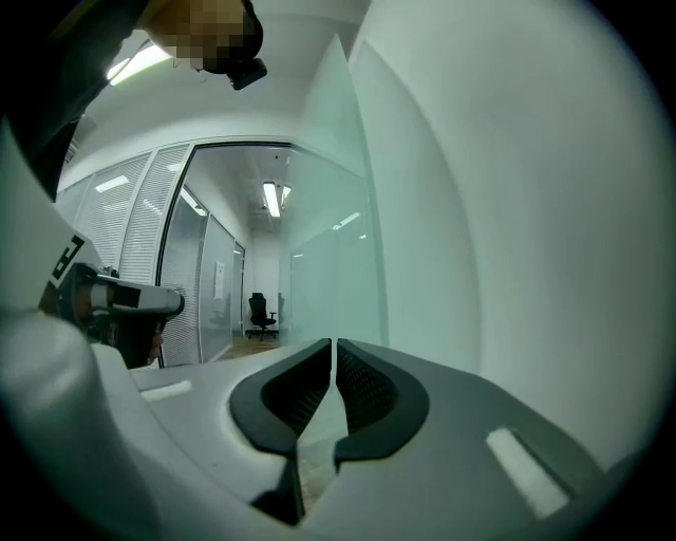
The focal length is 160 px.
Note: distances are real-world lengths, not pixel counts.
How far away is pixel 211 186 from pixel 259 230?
1.999 meters

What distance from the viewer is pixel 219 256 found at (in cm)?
201.8

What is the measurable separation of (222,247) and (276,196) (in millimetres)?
1166

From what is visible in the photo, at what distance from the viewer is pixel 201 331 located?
142.0 cm

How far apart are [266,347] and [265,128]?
293.0cm

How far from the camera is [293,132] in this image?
0.994 meters

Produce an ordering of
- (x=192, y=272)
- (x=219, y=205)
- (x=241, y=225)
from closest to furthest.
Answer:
(x=192, y=272), (x=219, y=205), (x=241, y=225)

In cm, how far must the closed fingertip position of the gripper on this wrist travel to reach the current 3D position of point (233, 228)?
316.7

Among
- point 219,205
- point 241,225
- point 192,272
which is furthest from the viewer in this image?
point 241,225

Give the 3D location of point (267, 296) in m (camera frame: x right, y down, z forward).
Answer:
(-1.640, 0.694, 3.445)

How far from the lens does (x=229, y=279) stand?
238.2 cm

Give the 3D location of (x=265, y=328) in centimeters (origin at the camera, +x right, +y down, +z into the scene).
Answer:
(-159.1, 134.0, 314.4)

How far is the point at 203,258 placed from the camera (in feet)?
5.239

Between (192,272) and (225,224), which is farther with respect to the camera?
(225,224)

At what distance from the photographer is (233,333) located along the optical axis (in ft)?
7.770

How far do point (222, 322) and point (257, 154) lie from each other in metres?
2.689

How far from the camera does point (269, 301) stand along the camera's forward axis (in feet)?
11.276

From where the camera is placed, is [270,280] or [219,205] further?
[270,280]

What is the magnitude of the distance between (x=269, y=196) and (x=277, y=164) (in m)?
0.656

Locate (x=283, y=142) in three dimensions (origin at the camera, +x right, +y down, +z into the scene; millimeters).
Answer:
(-411, -917, 969)

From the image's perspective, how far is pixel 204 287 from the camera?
1608 mm

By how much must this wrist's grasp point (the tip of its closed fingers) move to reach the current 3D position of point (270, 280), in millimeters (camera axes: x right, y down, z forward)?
(-1580, 281, 3420)

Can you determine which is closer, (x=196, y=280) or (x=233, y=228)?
(x=196, y=280)

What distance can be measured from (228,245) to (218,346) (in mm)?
1565

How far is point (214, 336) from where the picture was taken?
5.646 ft

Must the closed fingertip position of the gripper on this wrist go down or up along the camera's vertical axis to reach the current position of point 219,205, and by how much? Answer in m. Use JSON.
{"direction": "up", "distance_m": 0.943}
